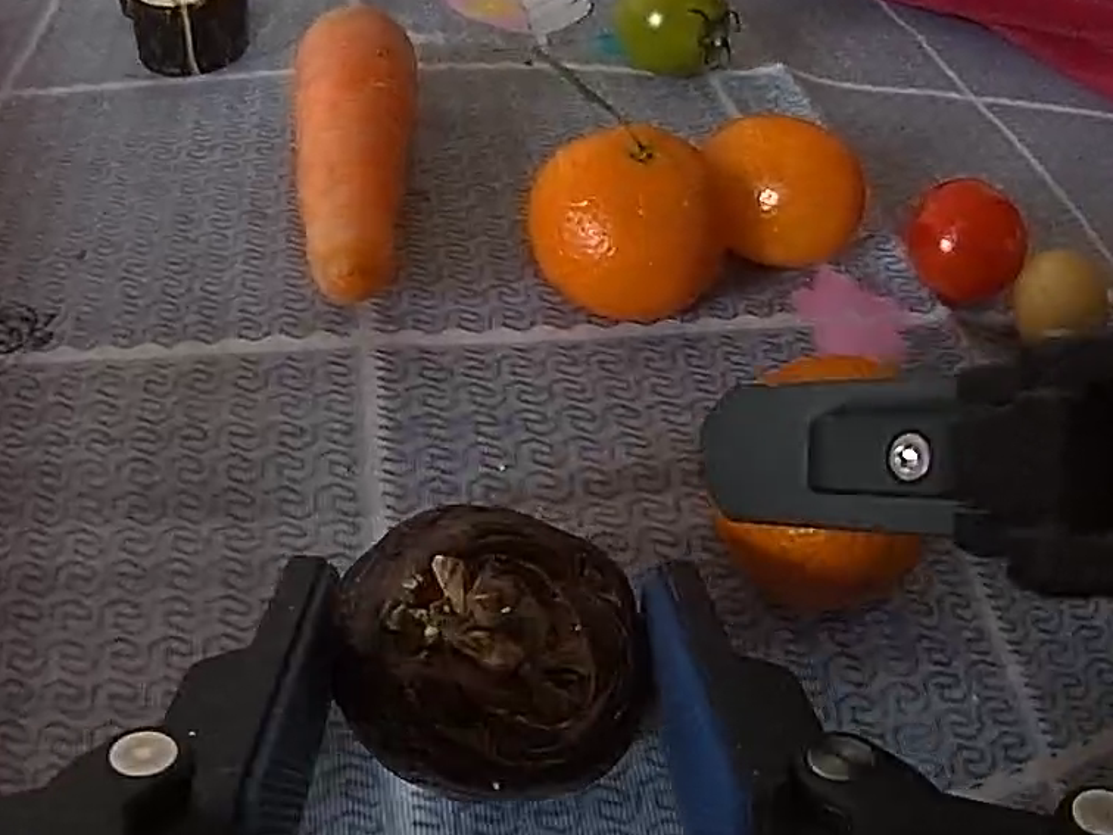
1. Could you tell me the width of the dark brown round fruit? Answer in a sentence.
I'd put it at 0.037 meters.
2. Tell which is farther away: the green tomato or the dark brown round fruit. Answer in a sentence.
The green tomato is deeper.
